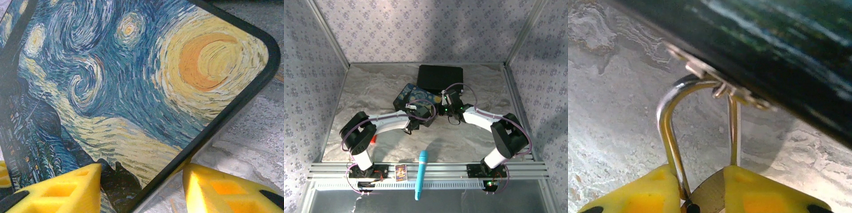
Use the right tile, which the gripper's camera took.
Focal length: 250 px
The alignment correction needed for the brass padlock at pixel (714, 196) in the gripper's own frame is 0.4 centimeters right and 0.6 centimeters down.
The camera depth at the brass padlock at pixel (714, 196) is 9.3 centimeters.
